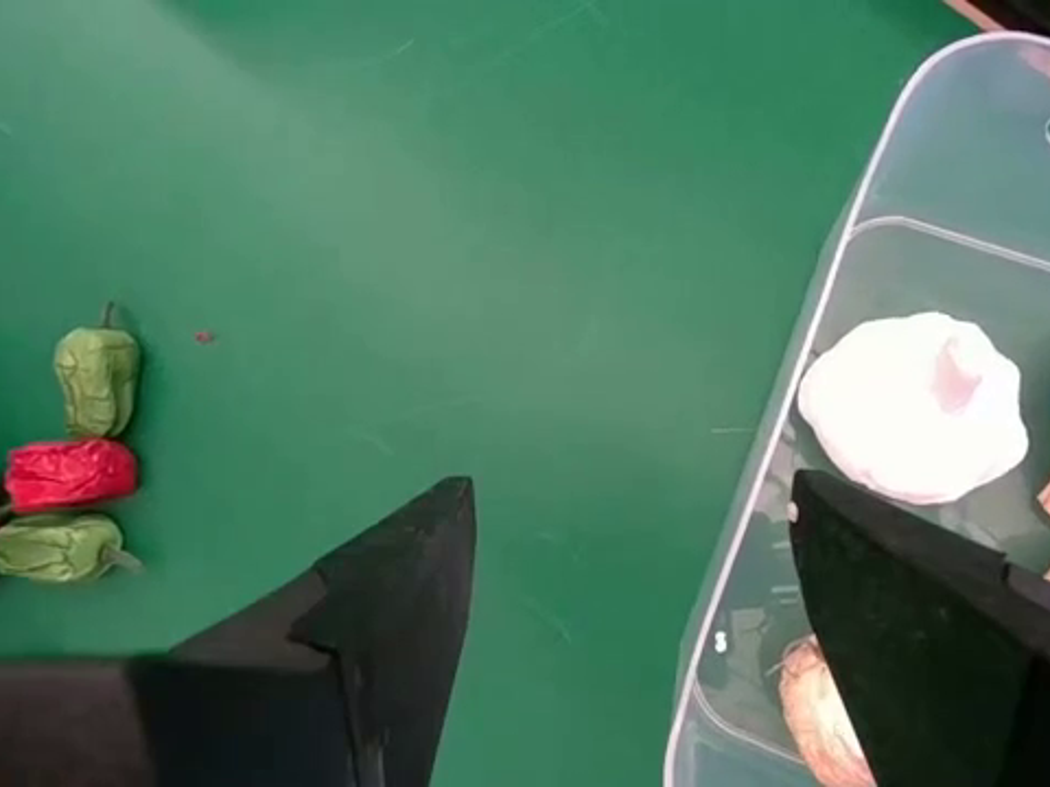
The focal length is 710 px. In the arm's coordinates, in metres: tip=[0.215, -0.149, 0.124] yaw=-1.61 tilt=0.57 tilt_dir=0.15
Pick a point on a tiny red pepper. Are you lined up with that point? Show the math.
Tiny red pepper: pixel (64, 473)
Spot straight below the gripper: (629, 520)
Offset right in the image ≈ -0.179 m
Offset up in the image ≈ 0.014 m
Image right, in the arm's axes = (cos(yaw), sin(yaw)) = (cos(-1.61), sin(-1.61)) = (-0.039, -0.999)
Image up, in the arm's axes = (-sin(yaw), cos(yaw)) = (0.999, -0.039)
Move = offset right * image right + offset up * image up = -0.179 * (-0.039, -0.999) + 0.014 * (0.999, -0.039) = (0.021, 0.178) m
Goal = tip + move = (0.215, -0.149) + (0.021, 0.178) = (0.236, 0.029) m
Length of the move = sqrt(0.021^2 + 0.178^2) = 0.179 m
Lined up (within 0.02 m)? 0.179 >= 0.02, so no
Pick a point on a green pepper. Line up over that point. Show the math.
Green pepper: pixel (99, 350)
Spot straight below the gripper: (629, 520)
Offset right in the image ≈ -0.172 m
Offset up in the image ≈ 0.055 m
Image right, in the arm's axes = (cos(yaw), sin(yaw)) = (cos(-1.61), sin(-1.61)) = (-0.039, -0.999)
Image up, in the arm's axes = (-sin(yaw), cos(yaw)) = (0.999, -0.039)
Move = offset right * image right + offset up * image up = -0.172 * (-0.039, -0.999) + 0.055 * (0.999, -0.039) = (0.062, 0.170) m
Goal = tip + move = (0.215, -0.149) + (0.062, 0.170) = (0.277, 0.021) m
Length of the move = sqrt(0.062^2 + 0.170^2) = 0.181 m
Lined up to begin with (within 0.02 m)? 0.181 >= 0.02, so no
